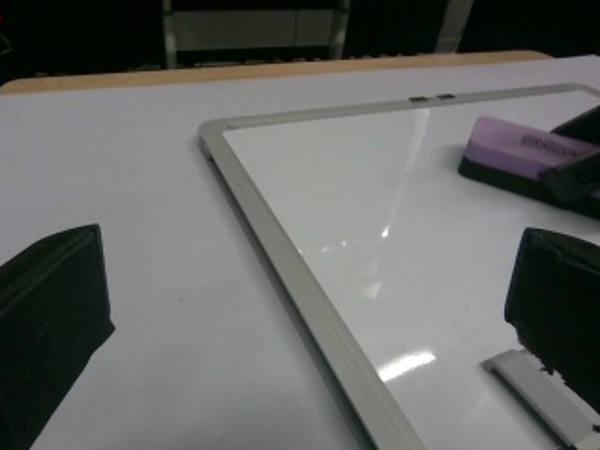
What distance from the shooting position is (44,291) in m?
0.064

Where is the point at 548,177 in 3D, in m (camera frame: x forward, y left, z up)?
(0.270, -0.157, 0.030)

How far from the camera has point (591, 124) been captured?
11.50 inches

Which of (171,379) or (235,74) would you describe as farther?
(235,74)

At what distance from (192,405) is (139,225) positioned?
4.62 inches

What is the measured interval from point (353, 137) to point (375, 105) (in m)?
0.067

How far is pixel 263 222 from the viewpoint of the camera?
0.766ft

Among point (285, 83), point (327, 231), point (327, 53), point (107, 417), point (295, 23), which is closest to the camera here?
point (107, 417)

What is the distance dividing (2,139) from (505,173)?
368 mm

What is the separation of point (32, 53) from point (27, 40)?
0.050 metres

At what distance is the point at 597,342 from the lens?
0.072 metres

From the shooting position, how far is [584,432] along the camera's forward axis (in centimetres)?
16.2

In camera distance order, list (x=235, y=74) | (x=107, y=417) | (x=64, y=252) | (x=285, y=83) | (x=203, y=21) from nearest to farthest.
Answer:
(x=64, y=252)
(x=107, y=417)
(x=285, y=83)
(x=235, y=74)
(x=203, y=21)

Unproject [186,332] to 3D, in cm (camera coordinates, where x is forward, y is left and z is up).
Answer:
(18.2, 5.2, -4.9)

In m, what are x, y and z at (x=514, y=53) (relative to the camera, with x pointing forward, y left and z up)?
(0.685, -0.346, 0.278)

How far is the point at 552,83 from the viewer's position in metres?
0.511

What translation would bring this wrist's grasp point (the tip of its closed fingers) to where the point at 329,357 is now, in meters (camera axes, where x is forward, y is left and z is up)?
(0.056, -0.011, -0.047)

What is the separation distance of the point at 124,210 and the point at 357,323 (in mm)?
154

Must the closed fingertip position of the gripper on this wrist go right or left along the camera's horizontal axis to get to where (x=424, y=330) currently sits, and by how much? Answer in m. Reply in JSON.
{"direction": "right", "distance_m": 0.057}

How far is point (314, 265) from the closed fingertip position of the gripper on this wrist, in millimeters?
107

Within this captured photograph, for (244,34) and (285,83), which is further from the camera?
(244,34)

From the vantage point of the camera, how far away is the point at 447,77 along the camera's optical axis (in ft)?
1.615

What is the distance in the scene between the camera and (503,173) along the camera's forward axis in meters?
0.291

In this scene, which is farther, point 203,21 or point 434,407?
point 203,21

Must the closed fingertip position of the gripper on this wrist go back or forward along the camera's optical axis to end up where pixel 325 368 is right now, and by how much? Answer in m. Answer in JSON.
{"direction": "forward", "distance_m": 0.062}

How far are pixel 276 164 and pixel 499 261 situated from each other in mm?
153

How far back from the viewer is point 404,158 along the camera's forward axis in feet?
1.036
